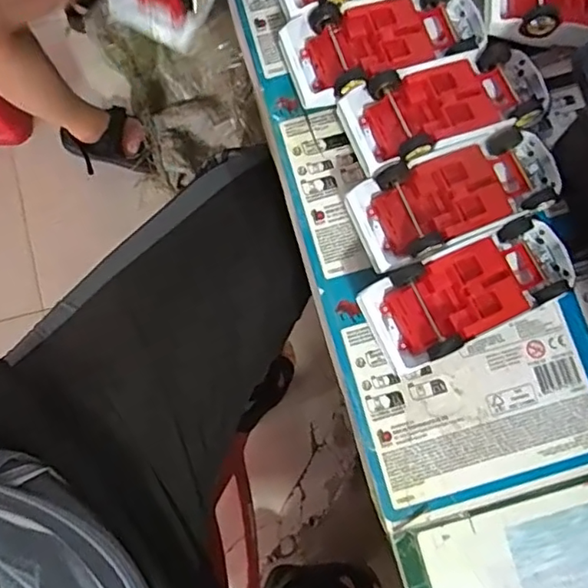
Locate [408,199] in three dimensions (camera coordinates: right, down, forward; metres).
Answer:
(0.069, -0.057, 0.337)

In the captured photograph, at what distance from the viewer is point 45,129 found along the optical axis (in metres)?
1.090

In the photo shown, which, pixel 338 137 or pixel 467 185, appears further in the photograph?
pixel 338 137

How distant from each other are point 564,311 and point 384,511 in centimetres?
16.3

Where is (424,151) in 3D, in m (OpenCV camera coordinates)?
(0.077, -0.083, 0.330)

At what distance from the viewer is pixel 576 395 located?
1.102 feet

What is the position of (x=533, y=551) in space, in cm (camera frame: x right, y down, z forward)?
(13.6, 14.7, 32.2)

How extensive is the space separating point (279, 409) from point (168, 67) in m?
0.662

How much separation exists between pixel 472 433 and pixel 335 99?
0.216 metres

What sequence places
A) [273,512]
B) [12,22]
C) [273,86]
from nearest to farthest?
[12,22]
[273,86]
[273,512]

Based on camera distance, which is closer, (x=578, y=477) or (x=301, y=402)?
(x=578, y=477)

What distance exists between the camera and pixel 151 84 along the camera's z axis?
1.049 m

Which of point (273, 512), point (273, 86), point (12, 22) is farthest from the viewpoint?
point (273, 512)

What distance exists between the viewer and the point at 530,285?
13.12 inches

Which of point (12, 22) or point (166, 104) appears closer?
point (12, 22)

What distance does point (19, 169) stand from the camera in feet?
3.606

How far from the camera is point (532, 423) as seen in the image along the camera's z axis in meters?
0.334

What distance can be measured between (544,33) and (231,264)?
11.18 inches

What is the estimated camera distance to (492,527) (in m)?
0.324

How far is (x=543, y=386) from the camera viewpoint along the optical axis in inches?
13.25

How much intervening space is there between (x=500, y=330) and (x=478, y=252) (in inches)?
2.12

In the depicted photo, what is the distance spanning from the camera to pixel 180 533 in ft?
1.487

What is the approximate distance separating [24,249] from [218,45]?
53.9 cm
